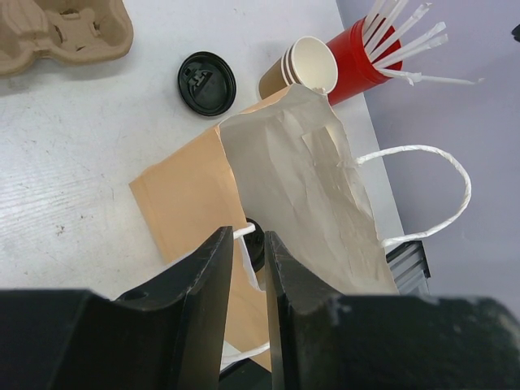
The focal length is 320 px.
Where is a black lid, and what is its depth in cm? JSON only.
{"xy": [205, 77], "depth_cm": 47.5}
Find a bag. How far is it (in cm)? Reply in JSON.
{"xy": [280, 153], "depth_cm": 33.5}
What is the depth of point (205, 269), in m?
0.094
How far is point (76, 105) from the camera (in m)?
0.393
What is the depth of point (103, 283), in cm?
38.9
